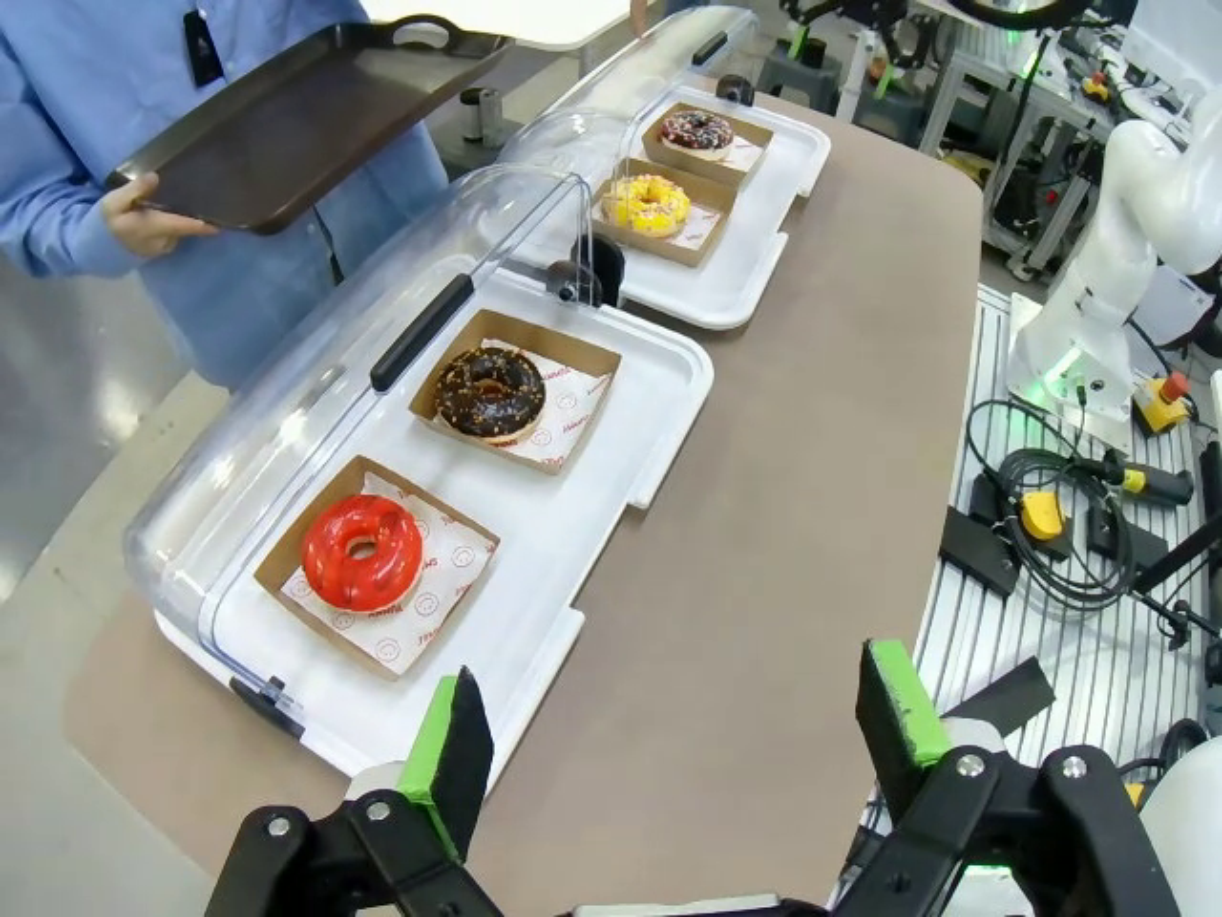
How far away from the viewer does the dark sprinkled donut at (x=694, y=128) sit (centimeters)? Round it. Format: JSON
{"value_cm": 81}
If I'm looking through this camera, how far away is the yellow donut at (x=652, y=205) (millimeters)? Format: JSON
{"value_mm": 721}
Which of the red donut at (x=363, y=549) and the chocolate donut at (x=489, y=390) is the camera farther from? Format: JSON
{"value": "chocolate donut"}
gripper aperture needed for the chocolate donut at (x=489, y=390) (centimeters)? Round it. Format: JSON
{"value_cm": 9}
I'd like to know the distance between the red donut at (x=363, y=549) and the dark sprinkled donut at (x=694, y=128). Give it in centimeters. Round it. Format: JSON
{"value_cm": 65}
